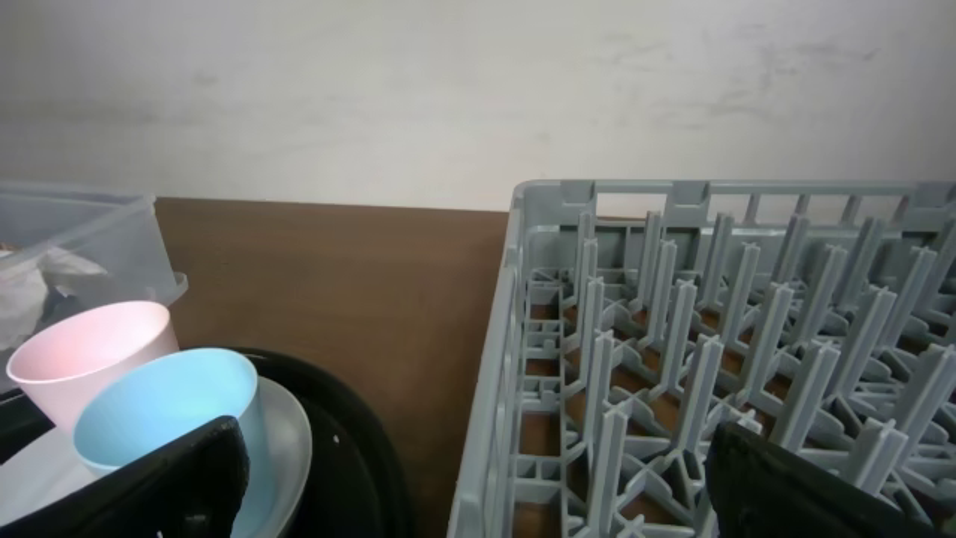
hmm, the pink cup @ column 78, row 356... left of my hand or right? In this image, the pink cup @ column 78, row 356 sits on the gripper's left.
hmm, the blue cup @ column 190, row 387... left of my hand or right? In this image, the blue cup @ column 190, row 387 sits on the gripper's left.
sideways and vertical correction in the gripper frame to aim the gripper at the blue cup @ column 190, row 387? The alignment correction needed for the blue cup @ column 190, row 387 in the gripper frame is 15.2 centimeters left and 9.4 centimeters down.
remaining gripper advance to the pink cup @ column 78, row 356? Looking down the gripper's axis, the fingertips are behind the pink cup @ column 78, row 356 by 16.2 centimeters.
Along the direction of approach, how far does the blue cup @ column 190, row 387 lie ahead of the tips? In the gripper's forward direction, the gap from the tips to the blue cup @ column 190, row 387 measures 13.4 centimeters.
